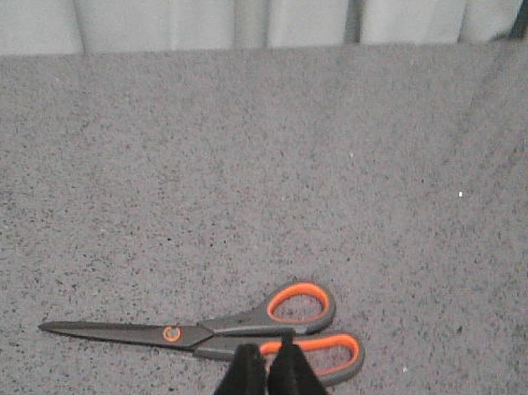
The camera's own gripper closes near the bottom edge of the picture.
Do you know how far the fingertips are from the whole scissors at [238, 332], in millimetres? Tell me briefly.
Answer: I estimate 218 mm.
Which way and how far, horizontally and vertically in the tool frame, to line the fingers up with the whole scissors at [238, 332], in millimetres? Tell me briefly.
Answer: Move the gripper 17 mm left and 103 mm down.
